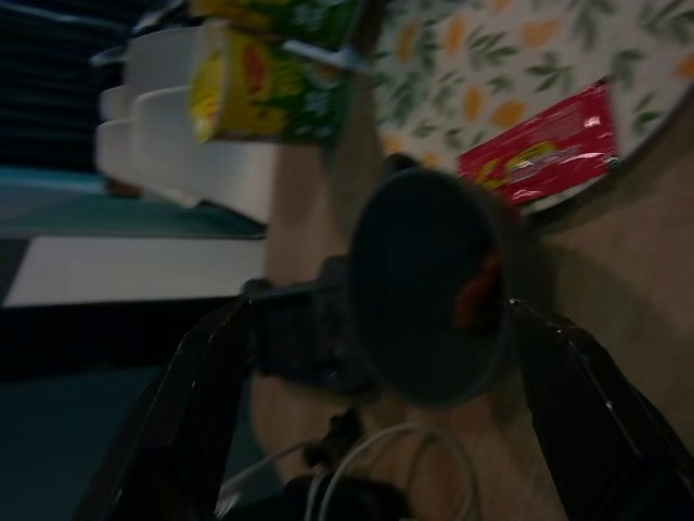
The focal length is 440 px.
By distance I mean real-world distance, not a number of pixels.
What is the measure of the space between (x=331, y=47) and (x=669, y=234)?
266mm

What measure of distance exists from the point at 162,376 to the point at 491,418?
0.210 meters

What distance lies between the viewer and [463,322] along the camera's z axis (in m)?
0.221

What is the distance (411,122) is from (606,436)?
0.253 m

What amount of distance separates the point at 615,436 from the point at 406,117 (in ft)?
0.857

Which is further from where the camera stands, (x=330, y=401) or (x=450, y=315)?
(x=330, y=401)

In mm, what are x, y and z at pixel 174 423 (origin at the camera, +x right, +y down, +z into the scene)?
(-26, 24, 64)

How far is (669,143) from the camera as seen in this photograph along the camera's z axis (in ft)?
0.555

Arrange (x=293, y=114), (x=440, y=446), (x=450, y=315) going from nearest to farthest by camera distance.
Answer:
(x=450, y=315) → (x=440, y=446) → (x=293, y=114)

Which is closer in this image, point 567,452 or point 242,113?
point 567,452

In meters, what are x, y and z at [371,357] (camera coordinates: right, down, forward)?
(0.013, 0.049, 0.220)

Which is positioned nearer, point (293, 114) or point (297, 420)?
point (293, 114)

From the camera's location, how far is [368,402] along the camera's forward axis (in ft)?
1.100

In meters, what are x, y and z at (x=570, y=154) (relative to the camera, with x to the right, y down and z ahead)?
(0.102, -0.049, 0.195)

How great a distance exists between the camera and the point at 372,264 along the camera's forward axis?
233 mm

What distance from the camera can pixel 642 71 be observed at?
17.2 centimetres

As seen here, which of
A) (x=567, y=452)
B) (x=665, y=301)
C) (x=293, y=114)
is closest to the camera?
(x=567, y=452)

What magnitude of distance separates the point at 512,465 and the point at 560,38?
0.215 metres

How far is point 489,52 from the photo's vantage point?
0.766 feet

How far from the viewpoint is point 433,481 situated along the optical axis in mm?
277

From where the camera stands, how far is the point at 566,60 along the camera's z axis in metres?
0.198

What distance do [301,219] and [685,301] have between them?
323mm

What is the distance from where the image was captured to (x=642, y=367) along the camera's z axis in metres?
0.176
